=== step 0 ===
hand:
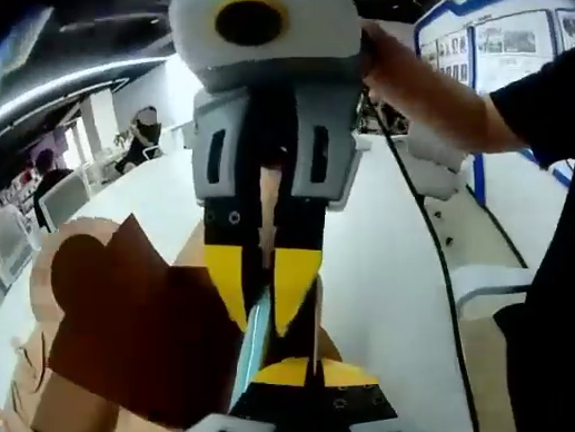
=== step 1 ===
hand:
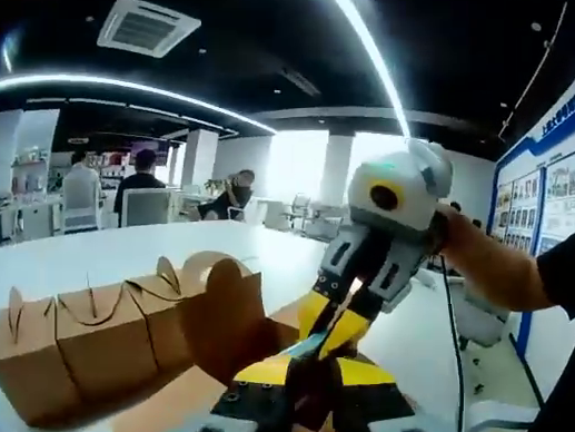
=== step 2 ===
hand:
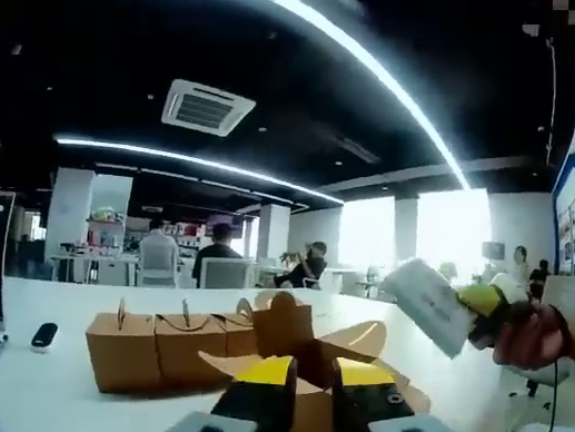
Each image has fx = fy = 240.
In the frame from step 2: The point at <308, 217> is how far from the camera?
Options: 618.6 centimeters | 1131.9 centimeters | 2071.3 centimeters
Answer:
618.6 centimeters
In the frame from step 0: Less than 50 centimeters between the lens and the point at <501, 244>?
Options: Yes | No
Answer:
No
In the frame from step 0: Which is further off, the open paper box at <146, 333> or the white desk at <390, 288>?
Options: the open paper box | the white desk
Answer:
the white desk
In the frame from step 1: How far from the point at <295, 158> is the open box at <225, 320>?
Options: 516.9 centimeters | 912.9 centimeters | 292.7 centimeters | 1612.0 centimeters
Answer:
516.9 centimeters
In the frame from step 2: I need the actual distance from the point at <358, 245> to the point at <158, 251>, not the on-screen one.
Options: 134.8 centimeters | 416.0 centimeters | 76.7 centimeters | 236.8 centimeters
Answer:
416.0 centimeters
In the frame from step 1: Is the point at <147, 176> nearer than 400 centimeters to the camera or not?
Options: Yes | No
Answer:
Yes
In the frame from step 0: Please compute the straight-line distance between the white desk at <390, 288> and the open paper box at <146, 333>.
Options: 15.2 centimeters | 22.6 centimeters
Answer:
22.6 centimeters
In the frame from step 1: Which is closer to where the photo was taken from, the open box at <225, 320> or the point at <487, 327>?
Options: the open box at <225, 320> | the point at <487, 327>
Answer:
the open box at <225, 320>
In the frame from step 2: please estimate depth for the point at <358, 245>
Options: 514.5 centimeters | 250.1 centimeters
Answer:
514.5 centimeters
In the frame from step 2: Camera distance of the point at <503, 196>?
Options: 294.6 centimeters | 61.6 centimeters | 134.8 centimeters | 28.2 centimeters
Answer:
294.6 centimeters
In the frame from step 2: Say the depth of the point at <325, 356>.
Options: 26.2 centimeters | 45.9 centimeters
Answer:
26.2 centimeters
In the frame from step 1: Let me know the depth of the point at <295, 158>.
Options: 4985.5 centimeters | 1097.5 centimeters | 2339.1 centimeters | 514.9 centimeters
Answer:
514.9 centimeters
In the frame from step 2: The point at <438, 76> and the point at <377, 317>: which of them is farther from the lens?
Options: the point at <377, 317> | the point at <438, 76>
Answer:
the point at <438, 76>
